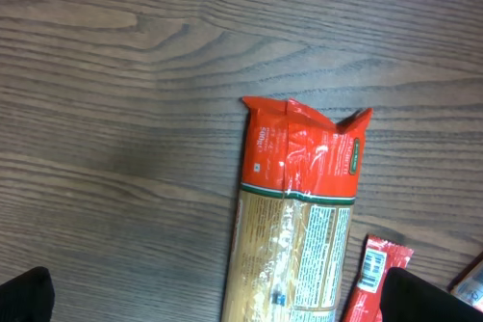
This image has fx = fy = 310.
Q: Estimate how much forward motion is left before the fingertips draw even with the red stick sachet. (in inches) A rough figure will do. Write numbers in words.
A: Five inches.
Q: Which side of the fingers is the red stick sachet on, and how far over? (in inches) A rough figure will do. Write numbers in words.
A: Right: five inches.
